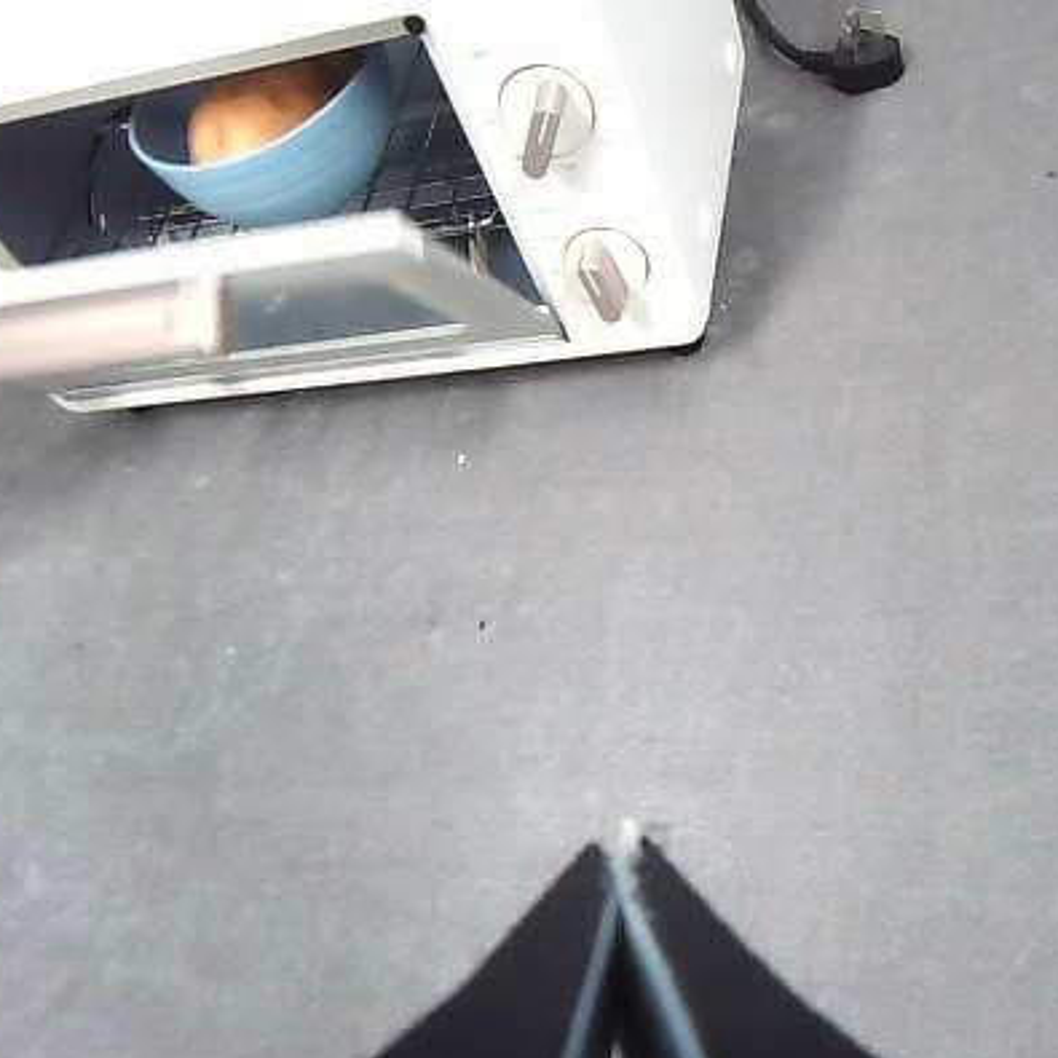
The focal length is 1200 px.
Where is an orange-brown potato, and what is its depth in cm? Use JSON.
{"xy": [258, 113], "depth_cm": 50.0}
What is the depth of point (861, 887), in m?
0.42
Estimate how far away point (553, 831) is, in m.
0.47
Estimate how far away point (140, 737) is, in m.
0.56
